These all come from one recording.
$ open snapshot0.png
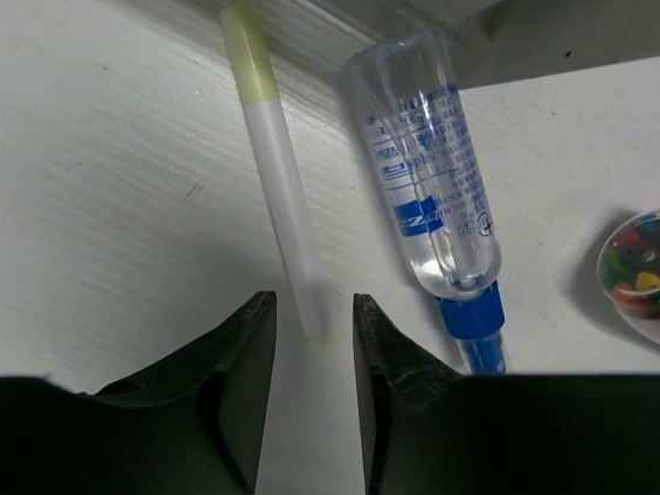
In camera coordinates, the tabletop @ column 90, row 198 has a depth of 161 mm.
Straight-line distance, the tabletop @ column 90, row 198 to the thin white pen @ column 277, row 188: 65 mm.
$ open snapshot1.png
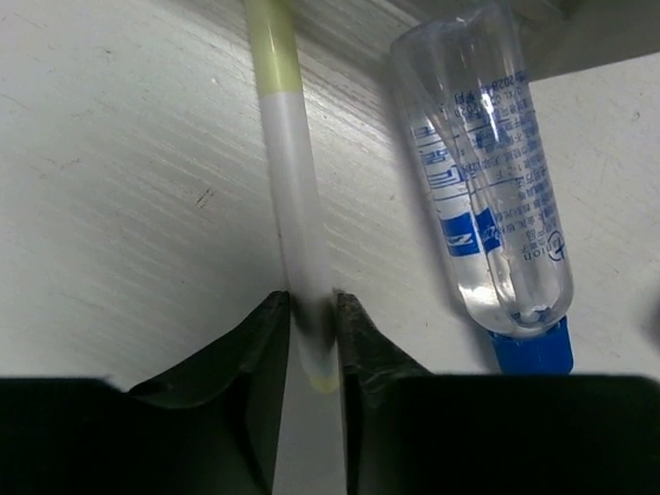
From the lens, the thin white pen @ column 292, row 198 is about 141 mm away.
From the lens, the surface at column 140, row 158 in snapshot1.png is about 138 mm away.
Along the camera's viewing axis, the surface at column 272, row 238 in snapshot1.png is 146 mm out.
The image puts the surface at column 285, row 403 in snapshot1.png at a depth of 159 mm.
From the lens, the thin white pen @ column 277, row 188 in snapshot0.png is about 168 mm away.
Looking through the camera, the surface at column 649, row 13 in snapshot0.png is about 79 mm away.
